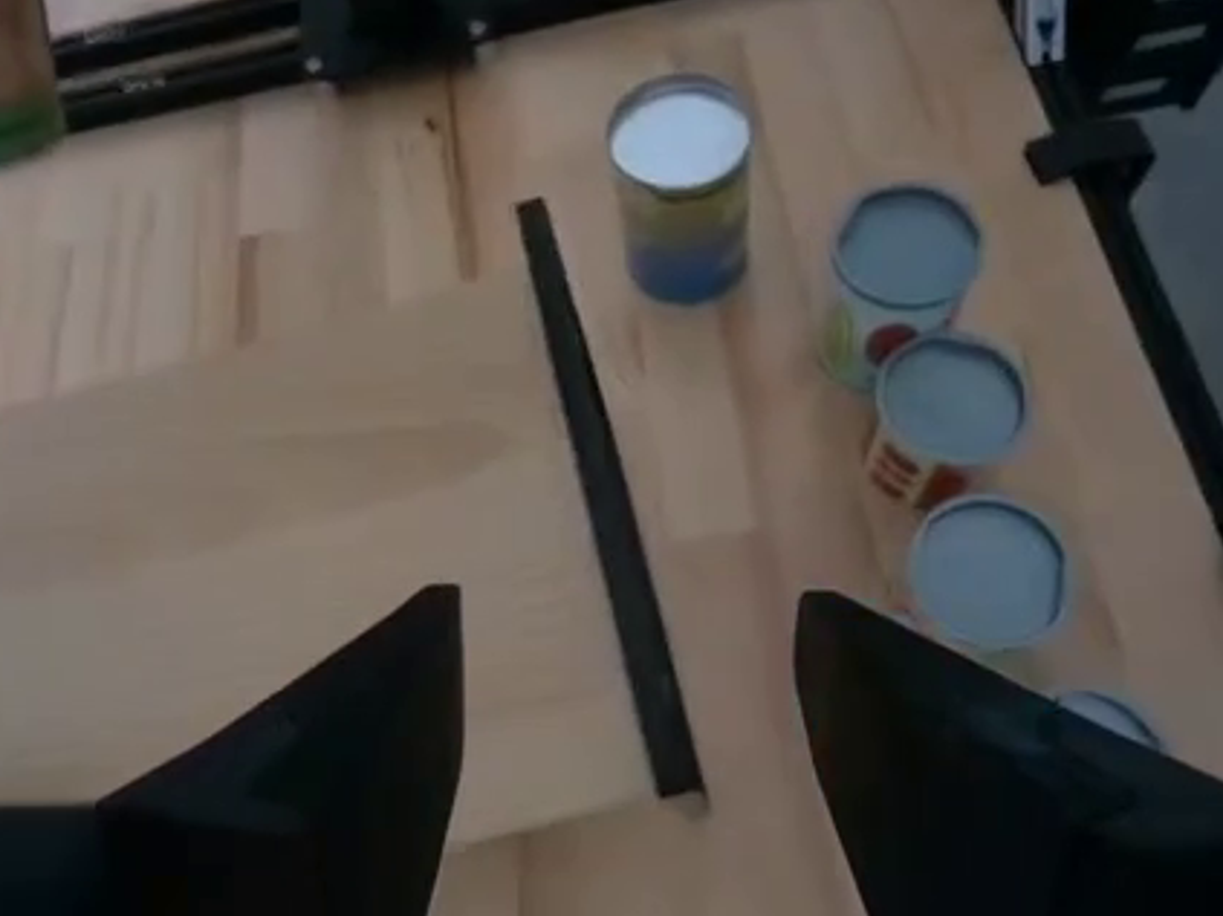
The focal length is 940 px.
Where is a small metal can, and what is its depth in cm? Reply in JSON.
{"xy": [952, 385], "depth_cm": 41.3}
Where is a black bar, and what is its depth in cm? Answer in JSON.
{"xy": [588, 414], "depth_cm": 29.0}
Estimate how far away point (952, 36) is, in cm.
55.2
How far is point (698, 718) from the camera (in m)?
0.427
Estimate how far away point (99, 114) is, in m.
0.628
